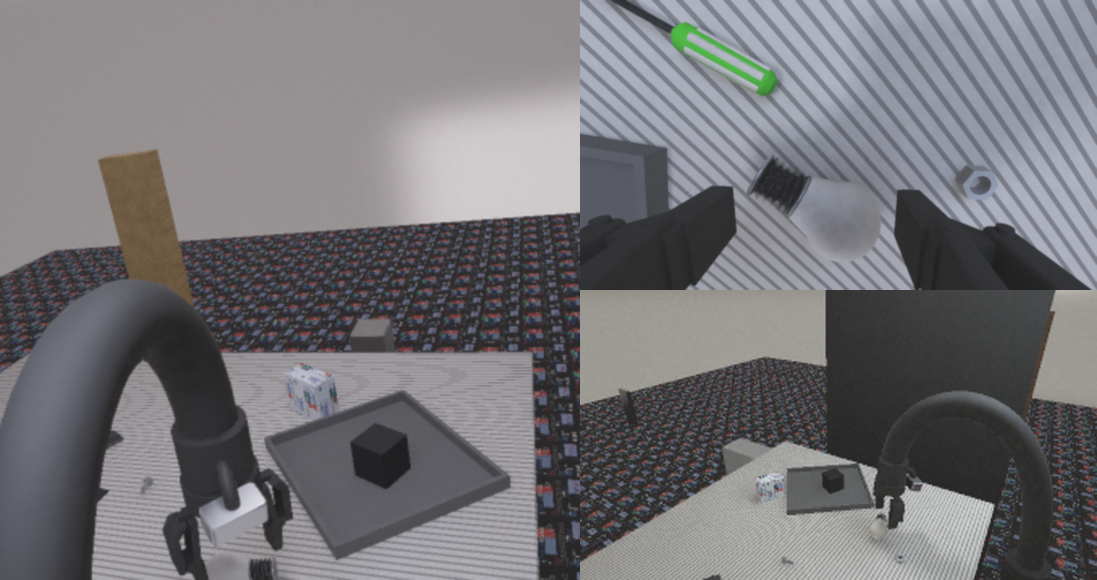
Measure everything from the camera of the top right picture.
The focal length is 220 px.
* **camera proximity the nut at (982, 186) vs the bulb at (822, 211):** the bulb
* **the spot at (596, 163) distance from lens:** 141 mm
* **the spot at (870, 23) distance to camera:** 122 mm
* **viewer distance to the screwdriver at (712, 53):** 112 mm
* **nearer of the spot at (859, 223) and the spot at (1078, 211):** the spot at (859, 223)
